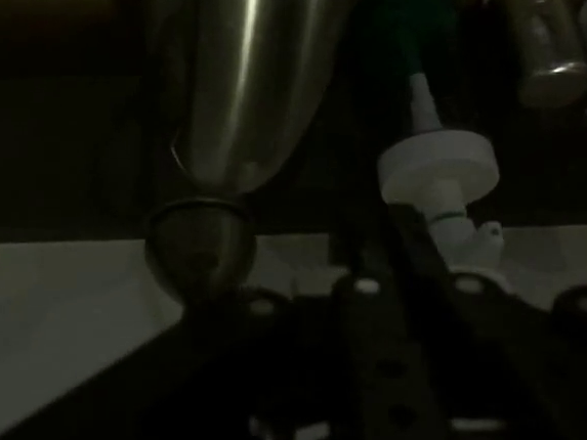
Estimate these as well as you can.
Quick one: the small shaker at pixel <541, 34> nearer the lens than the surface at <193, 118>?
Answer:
nope
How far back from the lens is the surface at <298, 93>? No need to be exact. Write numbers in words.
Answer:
one hundred seventy-three millimetres
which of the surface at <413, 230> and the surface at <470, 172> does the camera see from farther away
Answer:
the surface at <470, 172>
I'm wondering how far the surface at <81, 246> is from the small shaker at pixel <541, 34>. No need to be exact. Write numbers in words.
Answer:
two hundred seventy-eight millimetres
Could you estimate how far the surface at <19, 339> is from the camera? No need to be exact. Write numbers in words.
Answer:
four hundred ten millimetres
